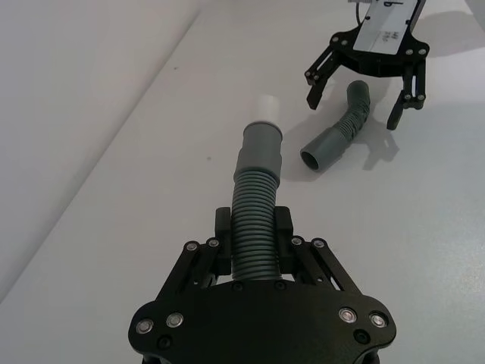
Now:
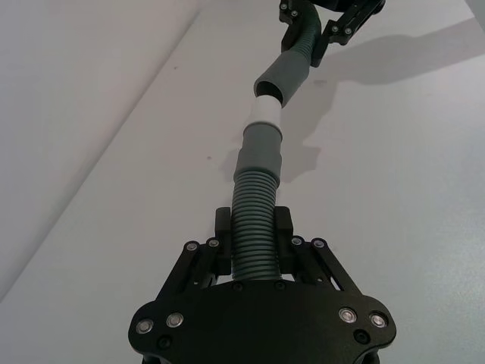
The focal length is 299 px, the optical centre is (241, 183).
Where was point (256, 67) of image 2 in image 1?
[256, 67]
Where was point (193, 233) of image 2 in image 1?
[194, 234]
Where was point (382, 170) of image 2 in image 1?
[382, 170]
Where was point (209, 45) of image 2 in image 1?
[209, 45]
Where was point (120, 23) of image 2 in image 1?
[121, 25]
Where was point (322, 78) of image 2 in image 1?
hidden
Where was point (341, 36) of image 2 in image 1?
moved
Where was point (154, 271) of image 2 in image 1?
[157, 273]
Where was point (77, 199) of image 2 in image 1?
[79, 200]
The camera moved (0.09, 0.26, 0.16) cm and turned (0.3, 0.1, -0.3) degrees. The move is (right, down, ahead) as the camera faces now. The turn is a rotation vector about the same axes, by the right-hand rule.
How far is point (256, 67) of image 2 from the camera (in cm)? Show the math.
In image 1: (256, 67)
Lens distortion: small
With the camera's turn undone = (256, 67) rotated by (-0.3, -0.1, 0.3) degrees = (256, 69)
Disparity in y = 69 - 67 = 2 px, too small to triangulate
Estimated depth: about 46.1 cm
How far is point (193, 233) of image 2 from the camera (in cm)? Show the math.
In image 1: (194, 234)
Lens distortion: small
With the camera's turn undone = (194, 234) rotated by (-0.3, -0.1, 0.3) degrees = (193, 235)
Disparity in y = 235 - 233 = 2 px, too small to triangulate
Estimated depth: about 24.7 cm
